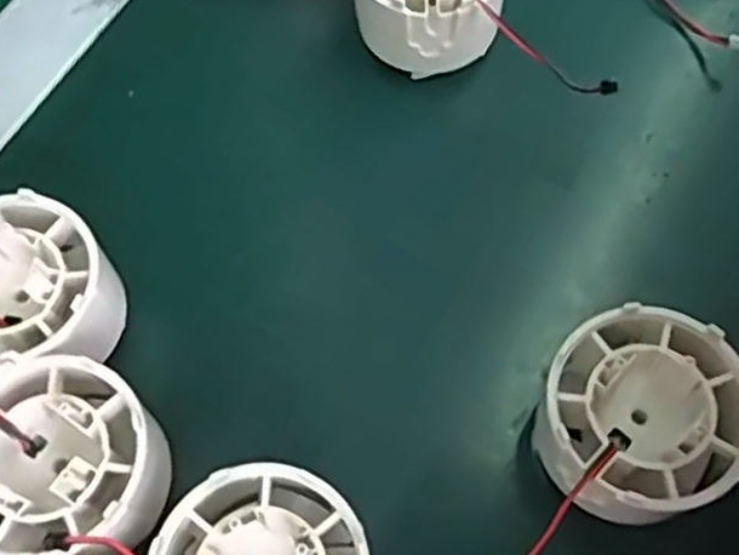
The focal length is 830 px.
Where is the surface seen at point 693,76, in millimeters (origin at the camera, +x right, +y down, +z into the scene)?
(116, -72, 298)

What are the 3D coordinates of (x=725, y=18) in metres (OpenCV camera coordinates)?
(0.133, -0.097, 0.309)

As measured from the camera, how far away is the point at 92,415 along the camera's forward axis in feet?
0.71

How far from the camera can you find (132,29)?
30.7 centimetres

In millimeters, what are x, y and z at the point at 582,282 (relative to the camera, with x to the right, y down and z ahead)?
(68, 1, 266)

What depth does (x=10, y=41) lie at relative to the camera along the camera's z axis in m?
0.32

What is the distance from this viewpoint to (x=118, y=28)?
0.30 meters

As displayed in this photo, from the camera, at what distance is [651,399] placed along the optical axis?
0.22 m

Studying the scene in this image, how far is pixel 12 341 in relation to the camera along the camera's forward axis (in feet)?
0.75

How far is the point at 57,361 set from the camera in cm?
22.3

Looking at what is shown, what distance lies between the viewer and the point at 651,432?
22.0cm

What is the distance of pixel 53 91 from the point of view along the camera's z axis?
0.29 m
